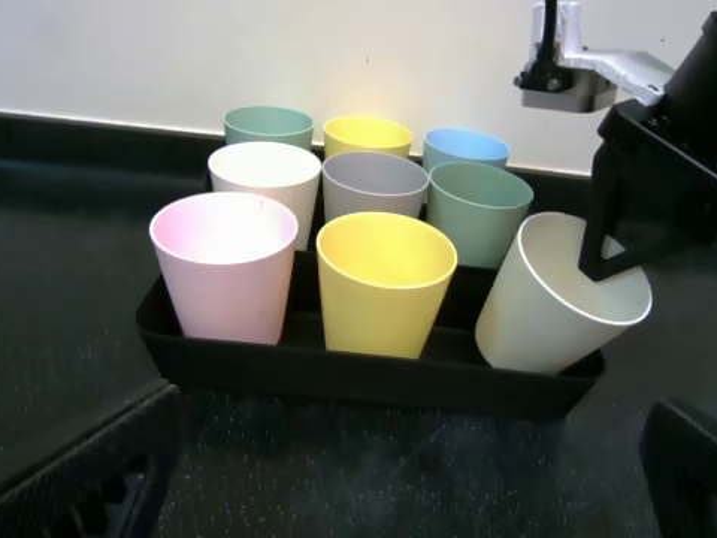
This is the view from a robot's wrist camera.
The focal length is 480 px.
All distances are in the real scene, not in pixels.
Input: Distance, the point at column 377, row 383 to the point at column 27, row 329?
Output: roughly 22.2 centimetres
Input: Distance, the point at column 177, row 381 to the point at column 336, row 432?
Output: roughly 9.7 centimetres
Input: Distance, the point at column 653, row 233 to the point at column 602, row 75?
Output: roughly 7.9 centimetres
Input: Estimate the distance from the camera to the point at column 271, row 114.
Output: roughly 43.8 centimetres
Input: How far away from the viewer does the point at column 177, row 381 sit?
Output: roughly 28.3 centimetres
